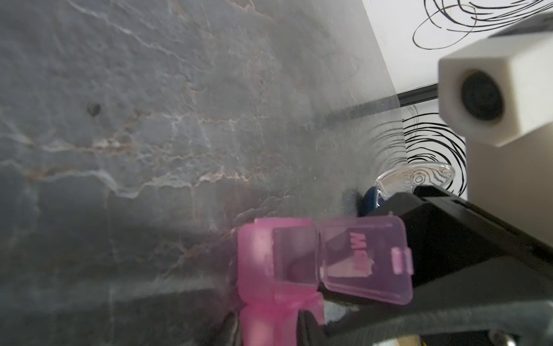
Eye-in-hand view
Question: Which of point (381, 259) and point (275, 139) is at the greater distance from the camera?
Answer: Point (275, 139)

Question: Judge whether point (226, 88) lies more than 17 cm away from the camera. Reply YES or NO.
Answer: NO

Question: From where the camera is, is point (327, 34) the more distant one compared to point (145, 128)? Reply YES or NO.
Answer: YES

